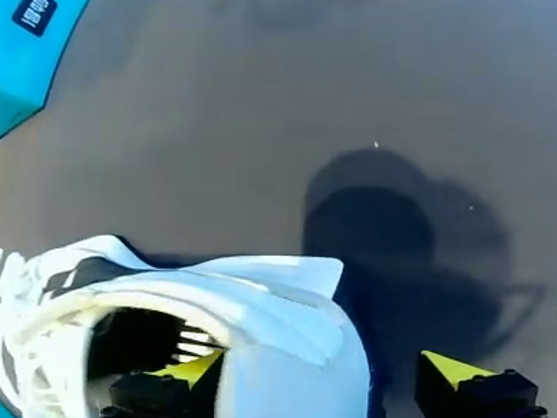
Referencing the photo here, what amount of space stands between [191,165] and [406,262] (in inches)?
5.50

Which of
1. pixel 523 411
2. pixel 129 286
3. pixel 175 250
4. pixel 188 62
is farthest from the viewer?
pixel 188 62

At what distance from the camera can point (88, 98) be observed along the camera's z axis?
23.1cm

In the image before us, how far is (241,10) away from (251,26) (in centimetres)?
2.3

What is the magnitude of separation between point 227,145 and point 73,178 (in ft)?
0.498

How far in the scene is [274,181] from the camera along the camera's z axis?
0.171m

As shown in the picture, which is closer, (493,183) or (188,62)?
(493,183)

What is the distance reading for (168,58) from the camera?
0.209 metres

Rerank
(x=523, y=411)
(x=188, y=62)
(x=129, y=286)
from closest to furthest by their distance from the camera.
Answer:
(x=523, y=411) → (x=129, y=286) → (x=188, y=62)

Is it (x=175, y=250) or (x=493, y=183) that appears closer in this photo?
(x=493, y=183)

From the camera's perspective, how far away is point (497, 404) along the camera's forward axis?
5.2 cm

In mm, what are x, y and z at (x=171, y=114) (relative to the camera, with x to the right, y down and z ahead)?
(-76, -67, 198)

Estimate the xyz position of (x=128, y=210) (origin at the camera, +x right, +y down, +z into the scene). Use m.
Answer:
(-0.106, -0.001, 0.196)

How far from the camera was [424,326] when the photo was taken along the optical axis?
13.9cm

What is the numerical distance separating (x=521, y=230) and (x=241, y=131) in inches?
6.92

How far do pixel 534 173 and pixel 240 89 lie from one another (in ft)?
0.625

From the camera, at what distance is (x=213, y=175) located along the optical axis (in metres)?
0.182

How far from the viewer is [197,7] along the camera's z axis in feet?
0.696

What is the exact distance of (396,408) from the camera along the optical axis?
13.5 cm

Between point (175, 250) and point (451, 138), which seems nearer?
point (451, 138)

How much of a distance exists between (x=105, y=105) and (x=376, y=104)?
21.6cm

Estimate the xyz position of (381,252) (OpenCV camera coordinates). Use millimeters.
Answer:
(53, 22, 151)

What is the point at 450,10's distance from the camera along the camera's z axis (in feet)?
0.521
